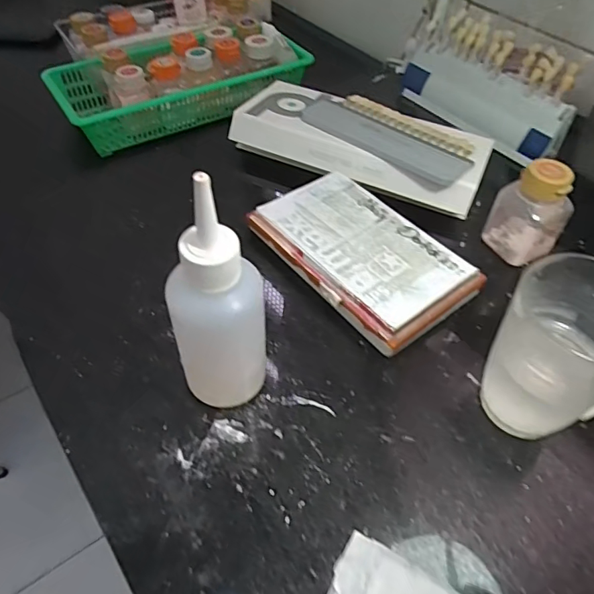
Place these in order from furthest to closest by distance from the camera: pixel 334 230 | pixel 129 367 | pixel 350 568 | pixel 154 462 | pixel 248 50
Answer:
pixel 248 50
pixel 334 230
pixel 129 367
pixel 154 462
pixel 350 568

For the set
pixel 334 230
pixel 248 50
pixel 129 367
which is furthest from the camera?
pixel 248 50

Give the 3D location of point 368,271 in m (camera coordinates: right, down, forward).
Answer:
(0.049, -0.017, 0.337)

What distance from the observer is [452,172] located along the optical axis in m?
0.390

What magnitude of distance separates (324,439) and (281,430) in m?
0.025

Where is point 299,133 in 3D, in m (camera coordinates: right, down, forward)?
(0.002, -0.137, 0.414)

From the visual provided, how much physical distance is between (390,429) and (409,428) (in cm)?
1.1

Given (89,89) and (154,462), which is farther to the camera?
(89,89)

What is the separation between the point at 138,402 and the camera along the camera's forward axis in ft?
0.963

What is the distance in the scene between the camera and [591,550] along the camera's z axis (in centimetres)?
24.8

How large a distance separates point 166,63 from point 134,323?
14.38 inches

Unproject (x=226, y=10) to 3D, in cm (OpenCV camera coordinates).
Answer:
(-9.8, -39.7, 68.5)

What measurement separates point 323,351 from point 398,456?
0.259 feet

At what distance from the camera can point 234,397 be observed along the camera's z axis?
0.279 metres

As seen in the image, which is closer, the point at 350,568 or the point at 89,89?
the point at 350,568

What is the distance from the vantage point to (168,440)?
27.7cm

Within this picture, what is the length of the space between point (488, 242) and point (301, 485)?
0.785 feet

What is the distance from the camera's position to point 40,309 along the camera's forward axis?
1.061 ft

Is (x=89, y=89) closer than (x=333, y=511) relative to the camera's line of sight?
No

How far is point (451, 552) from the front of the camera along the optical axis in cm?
24.4

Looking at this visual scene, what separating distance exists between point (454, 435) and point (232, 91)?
0.482 m

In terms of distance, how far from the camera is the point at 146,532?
0.243 meters

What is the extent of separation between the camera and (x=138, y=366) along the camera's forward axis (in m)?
0.308
